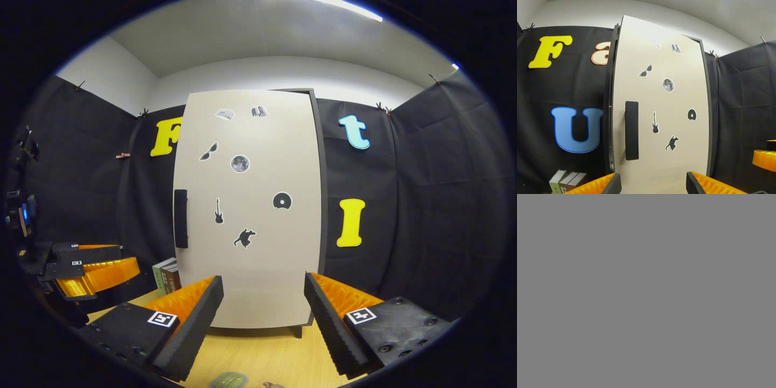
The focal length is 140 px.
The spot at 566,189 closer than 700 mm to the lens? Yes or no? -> yes
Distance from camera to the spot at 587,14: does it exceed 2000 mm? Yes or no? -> no
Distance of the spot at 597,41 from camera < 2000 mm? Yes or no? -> yes
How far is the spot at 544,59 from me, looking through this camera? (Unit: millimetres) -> 751
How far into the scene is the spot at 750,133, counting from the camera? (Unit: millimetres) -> 814
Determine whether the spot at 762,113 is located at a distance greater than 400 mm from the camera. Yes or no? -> yes
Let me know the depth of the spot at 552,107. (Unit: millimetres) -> 715
